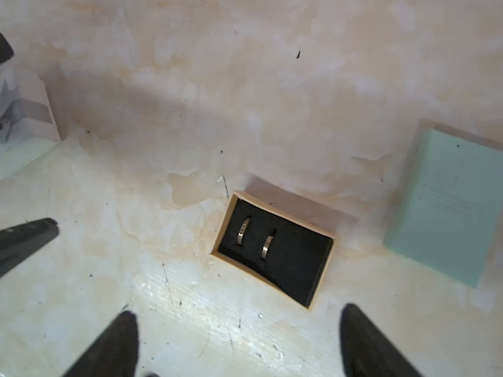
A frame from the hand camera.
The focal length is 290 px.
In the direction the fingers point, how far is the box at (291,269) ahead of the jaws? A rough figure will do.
Around 8 cm to go.
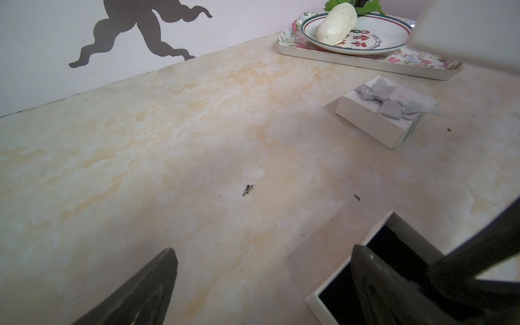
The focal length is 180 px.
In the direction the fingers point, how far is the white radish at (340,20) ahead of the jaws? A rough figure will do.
Around 31 cm to go.
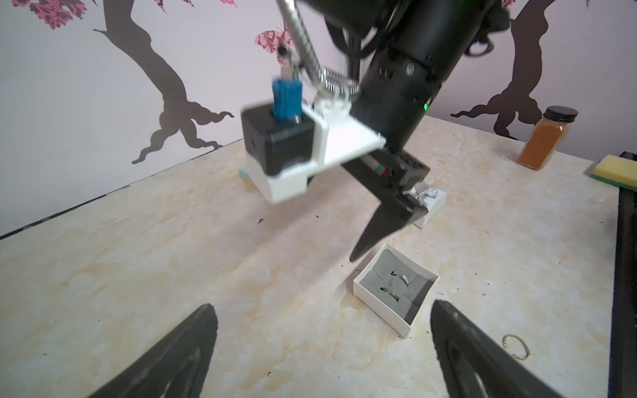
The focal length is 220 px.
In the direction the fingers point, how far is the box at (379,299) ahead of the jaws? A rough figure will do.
Around 12 cm to go.
